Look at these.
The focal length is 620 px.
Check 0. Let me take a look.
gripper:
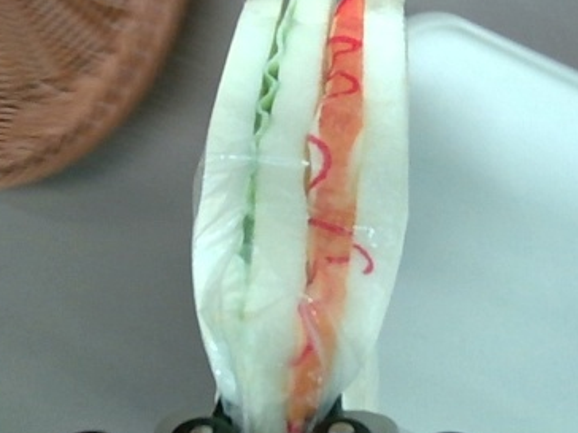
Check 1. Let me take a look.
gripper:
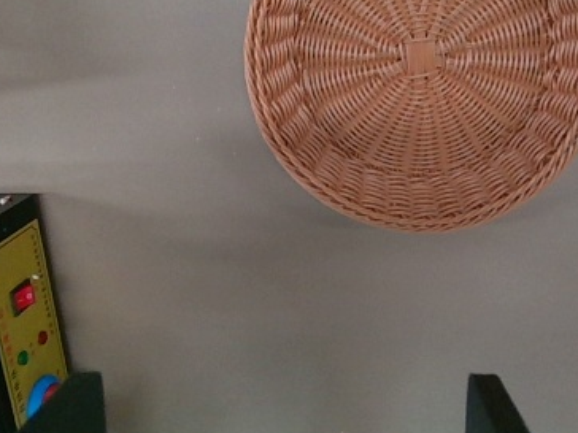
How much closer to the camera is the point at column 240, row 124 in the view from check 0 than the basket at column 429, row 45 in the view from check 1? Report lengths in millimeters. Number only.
362
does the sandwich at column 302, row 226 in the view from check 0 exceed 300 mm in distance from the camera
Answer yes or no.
No.
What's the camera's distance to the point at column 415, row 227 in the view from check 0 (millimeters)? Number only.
355
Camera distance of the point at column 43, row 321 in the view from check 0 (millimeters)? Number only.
433
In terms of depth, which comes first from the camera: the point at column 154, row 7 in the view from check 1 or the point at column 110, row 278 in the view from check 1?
point at column 154, row 7 in the view from check 1
